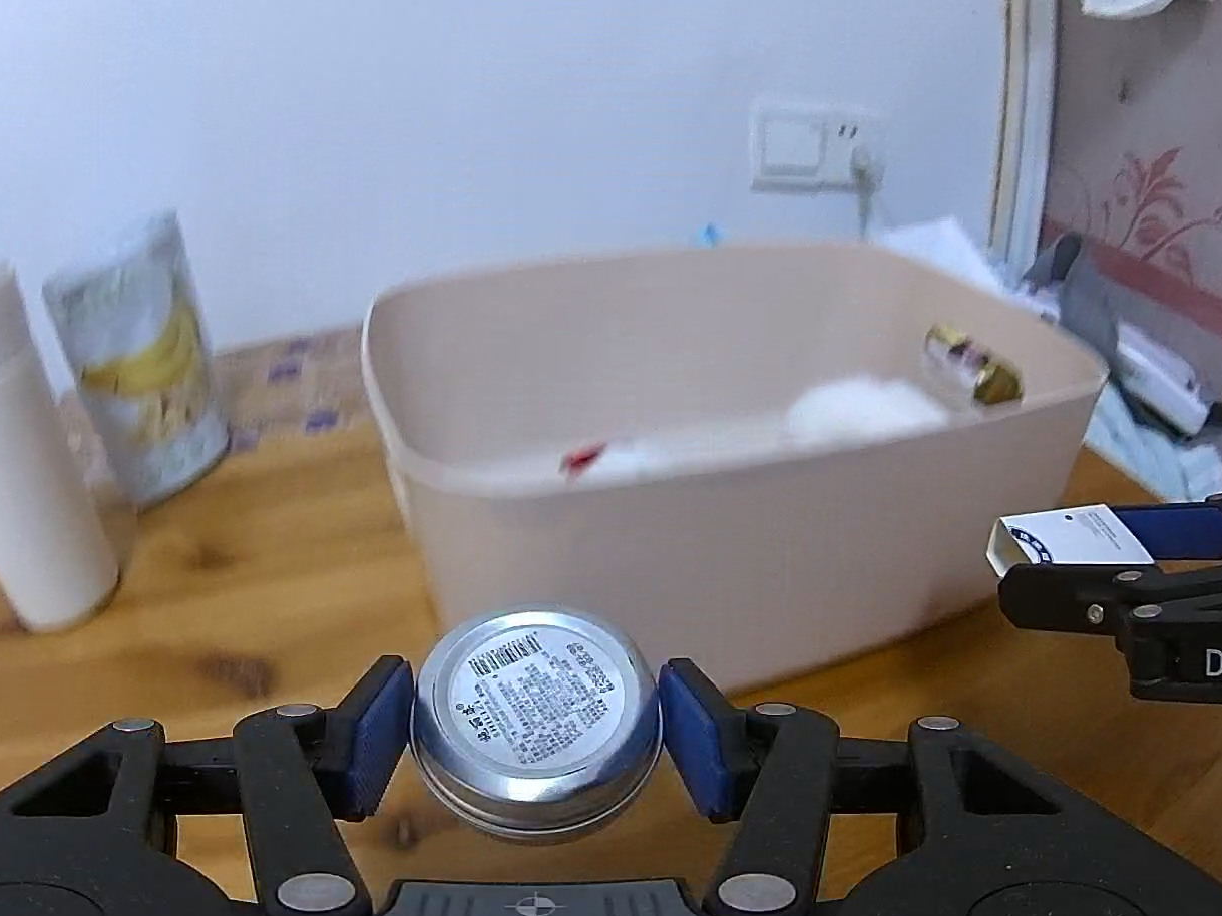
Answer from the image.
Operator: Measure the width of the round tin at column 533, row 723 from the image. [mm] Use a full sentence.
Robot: In reality, the round tin at column 533, row 723 is 44 millimeters wide.
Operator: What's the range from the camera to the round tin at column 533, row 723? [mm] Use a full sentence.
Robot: Relative to the camera, the round tin at column 533, row 723 sits at a depth of 125 millimeters.
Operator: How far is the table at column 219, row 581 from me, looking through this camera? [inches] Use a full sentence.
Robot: The table at column 219, row 581 has a depth from the camera of 13.7 inches.
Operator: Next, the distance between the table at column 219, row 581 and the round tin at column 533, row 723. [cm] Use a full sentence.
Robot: Going straight from the table at column 219, row 581 to the round tin at column 533, row 723 covers 27.4 centimeters.
